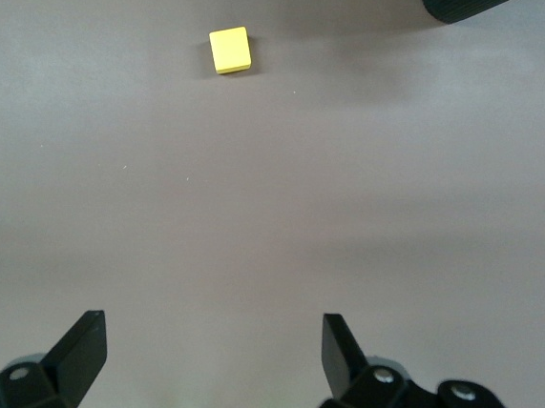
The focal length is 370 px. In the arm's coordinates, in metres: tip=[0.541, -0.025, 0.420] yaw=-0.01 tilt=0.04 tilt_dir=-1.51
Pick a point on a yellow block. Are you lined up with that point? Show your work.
Yellow block: at (230, 43)
Going straight down, the gripper lands at: (231, 184)
Error right in the picture: about 0.003 m
Error up in the picture: about 0.200 m
Picture right, in the arm's axes = (cos(yaw), sin(yaw)) = (cos(-0.01), sin(-0.01)) = (1.000, -0.010)
Picture up, in the arm's axes = (-sin(yaw), cos(yaw)) = (0.010, 1.000)
Move = error right * picture right + error up * picture up = 0.003 * (1.000, -0.010) + 0.200 * (0.010, 1.000) = (0.005, 0.200) m
New position = tip + move = (0.541, -0.025) + (0.005, 0.200) = (0.546, 0.175) m
Length of the move = sqrt(0.005^2 + 0.200^2) = 0.200 m
Lined up (within 0.02 m)? 0.200 >= 0.02, so no
